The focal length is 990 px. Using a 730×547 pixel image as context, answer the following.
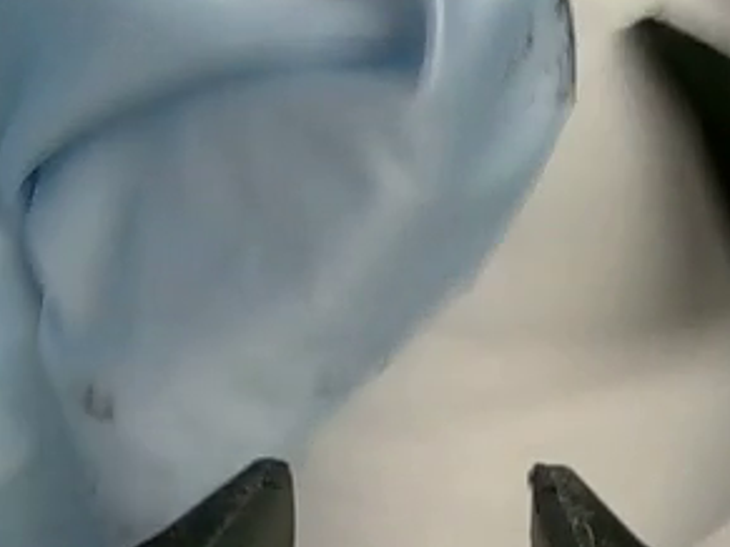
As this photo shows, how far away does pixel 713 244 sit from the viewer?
0.273m

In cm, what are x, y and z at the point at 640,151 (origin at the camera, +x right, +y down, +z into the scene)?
(7.2, -3.2, 25.7)

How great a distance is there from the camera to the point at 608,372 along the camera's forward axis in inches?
10.53

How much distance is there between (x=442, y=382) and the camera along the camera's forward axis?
25.5 cm

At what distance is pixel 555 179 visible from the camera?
0.247m

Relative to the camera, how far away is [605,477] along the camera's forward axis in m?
0.274

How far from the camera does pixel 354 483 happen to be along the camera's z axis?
10.16 inches

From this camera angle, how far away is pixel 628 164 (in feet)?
0.834

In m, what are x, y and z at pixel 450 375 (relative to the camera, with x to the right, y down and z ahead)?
(0.022, 0.027, 0.255)

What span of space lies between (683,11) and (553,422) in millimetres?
124

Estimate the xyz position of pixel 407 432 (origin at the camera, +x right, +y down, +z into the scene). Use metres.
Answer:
(0.011, 0.042, 0.256)

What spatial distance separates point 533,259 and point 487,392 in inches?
1.48

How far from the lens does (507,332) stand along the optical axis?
0.838ft

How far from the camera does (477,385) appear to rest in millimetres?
257
